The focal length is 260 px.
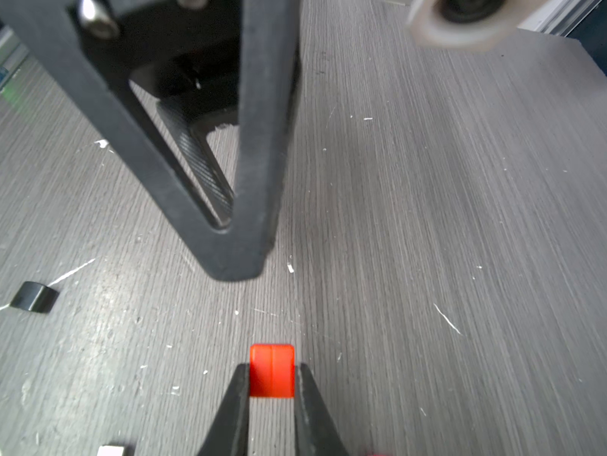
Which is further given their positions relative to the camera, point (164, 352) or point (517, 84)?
point (517, 84)

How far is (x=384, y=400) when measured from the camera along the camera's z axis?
161mm

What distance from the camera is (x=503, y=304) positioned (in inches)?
8.36

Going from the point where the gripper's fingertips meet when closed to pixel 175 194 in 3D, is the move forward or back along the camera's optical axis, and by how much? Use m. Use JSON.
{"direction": "back", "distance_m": 0.031}

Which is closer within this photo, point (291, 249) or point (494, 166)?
point (291, 249)

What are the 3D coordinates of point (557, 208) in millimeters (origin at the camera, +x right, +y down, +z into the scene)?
(243, -18, 277)

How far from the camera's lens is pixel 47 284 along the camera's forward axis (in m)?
0.14

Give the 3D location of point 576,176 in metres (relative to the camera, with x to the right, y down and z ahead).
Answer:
(0.287, -0.051, 0.306)

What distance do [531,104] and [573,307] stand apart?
0.818 feet

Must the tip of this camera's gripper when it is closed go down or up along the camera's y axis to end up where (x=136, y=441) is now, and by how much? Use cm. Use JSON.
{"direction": "down", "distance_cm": 5.2}

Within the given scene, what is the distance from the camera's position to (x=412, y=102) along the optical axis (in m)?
0.30

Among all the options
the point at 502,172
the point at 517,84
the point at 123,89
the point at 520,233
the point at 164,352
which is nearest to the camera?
the point at 123,89

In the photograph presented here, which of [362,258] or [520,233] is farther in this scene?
[520,233]

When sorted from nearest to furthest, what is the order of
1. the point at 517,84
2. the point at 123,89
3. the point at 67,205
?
the point at 123,89, the point at 67,205, the point at 517,84

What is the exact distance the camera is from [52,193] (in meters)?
0.17

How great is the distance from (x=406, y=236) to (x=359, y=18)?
0.31 meters

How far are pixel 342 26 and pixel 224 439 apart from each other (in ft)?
1.38

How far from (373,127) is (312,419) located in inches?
10.13

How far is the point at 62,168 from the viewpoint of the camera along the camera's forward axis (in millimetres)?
176

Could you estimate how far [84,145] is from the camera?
188 mm

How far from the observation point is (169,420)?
0.13m

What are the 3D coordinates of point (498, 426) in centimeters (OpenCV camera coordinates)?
(11.9, 11.4, 17.1)

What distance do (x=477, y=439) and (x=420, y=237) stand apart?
0.12 m

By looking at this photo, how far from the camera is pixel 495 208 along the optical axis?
25.7 cm

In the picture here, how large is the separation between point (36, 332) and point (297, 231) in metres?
0.17

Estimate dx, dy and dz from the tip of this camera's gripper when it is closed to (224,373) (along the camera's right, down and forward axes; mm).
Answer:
(-37, 29, 51)

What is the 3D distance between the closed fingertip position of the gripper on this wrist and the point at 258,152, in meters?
0.08
